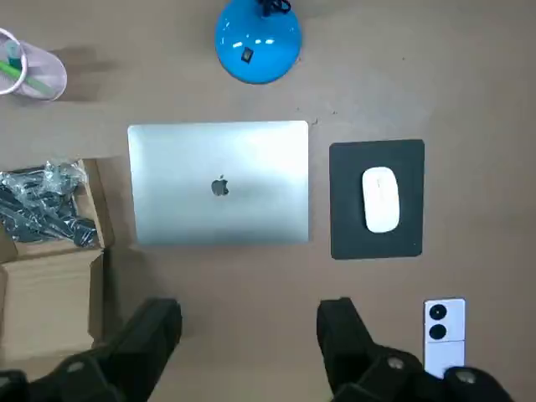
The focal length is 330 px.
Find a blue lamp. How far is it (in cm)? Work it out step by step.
Pixel: (258, 34)
Edge pixels: (214, 42), (301, 42)
Size in pixels = 301 - 214 = 87 px
Real size ≈ 14.0 cm
Depth = focal length · real size / size in pixels = 330 · 14.0 / 87 = 53.1 cm
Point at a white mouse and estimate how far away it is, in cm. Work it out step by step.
Pixel: (378, 199)
Edge pixels: (378, 166), (384, 232)
Size in pixels = √((384 - 378)² + (232 - 166)²) = 66 px
Real size ≈ 11.4 cm
Depth = focal length · real size / size in pixels = 330 · 11.4 / 66 = 57.0 cm
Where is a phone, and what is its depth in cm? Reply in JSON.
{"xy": [443, 333], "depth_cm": 60.2}
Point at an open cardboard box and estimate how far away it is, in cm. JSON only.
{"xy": [50, 289], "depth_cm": 54.3}
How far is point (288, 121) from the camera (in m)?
0.545
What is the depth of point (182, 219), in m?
0.573
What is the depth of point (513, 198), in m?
0.564
